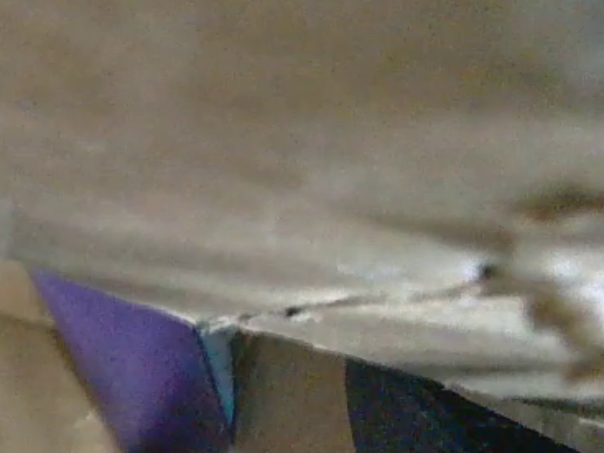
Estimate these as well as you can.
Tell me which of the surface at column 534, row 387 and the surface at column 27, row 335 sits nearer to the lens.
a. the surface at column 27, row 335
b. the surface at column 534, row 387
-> b.
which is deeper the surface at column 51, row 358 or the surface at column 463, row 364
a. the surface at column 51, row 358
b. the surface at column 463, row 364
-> a.
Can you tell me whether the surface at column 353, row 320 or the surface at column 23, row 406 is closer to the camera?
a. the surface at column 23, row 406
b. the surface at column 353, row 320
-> b.
